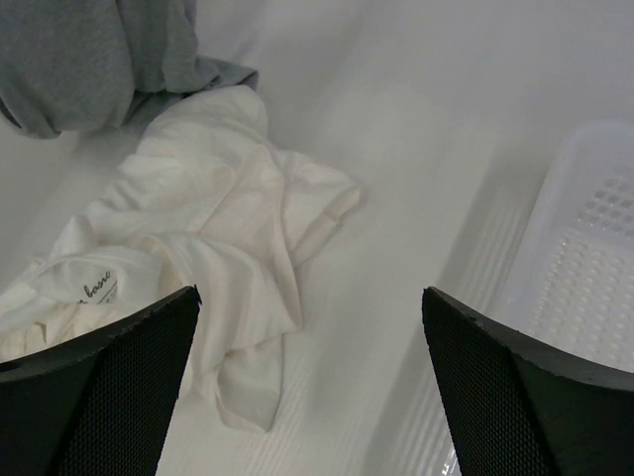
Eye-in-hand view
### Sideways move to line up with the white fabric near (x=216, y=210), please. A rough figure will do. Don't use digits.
left by nine centimetres

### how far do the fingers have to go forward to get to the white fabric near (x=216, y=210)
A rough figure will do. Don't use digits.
seventeen centimetres

